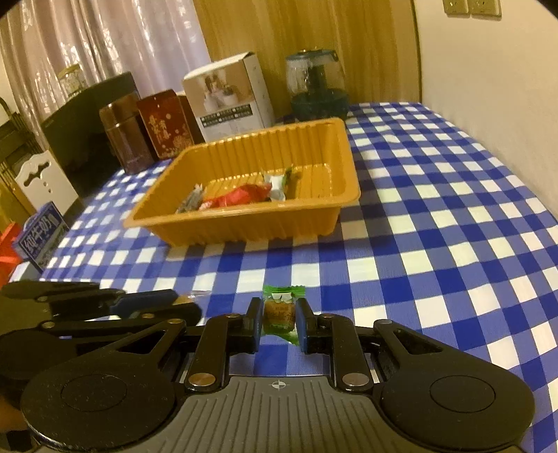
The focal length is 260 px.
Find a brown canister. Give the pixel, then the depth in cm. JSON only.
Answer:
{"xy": [123, 136], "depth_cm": 52.1}

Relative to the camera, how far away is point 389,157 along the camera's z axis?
0.382 meters

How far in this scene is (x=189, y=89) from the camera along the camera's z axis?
17.75 inches

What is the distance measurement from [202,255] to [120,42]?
1640 millimetres

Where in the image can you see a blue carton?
(41, 240)

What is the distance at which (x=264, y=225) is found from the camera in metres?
0.273

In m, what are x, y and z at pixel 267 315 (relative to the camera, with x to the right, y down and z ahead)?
(-0.006, 0.045, 0.128)

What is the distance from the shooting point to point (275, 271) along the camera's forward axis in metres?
0.261

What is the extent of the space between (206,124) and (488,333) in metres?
0.565

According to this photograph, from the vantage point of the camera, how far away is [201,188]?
361 mm

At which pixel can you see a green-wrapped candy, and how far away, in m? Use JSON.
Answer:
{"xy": [279, 310], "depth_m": 0.128}

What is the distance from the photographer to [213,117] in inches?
19.33

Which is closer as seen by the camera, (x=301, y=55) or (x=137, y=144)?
(x=301, y=55)

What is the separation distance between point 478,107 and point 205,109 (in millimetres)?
535

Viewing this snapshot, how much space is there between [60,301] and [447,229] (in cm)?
36.0

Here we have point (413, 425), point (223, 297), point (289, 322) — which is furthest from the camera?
point (223, 297)

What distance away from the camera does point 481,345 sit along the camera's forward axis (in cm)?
14.7

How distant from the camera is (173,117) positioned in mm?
519

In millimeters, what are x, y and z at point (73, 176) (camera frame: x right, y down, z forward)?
(-820, -215, 799)

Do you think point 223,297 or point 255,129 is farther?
point 255,129

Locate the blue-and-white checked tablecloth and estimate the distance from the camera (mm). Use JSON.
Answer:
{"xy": [436, 216], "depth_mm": 266}
